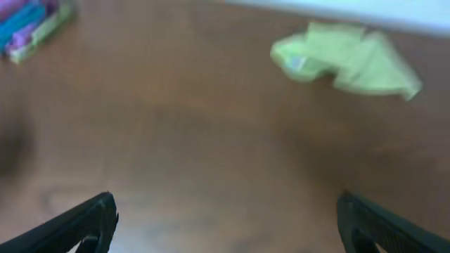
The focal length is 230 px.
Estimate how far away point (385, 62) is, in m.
0.464
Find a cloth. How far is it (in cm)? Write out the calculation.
Position in the image: (333, 49)
Opposite edges: (275, 42), (412, 71)
Size in the image = √((412 - 275)² + (71 - 42)²) = 140 px
Actual size ≈ 29.9 cm
Distance = focal length × actual size / size in the image = 230 × 29.9 / 140 = 49.1 cm
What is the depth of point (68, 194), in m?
0.382
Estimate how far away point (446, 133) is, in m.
0.423
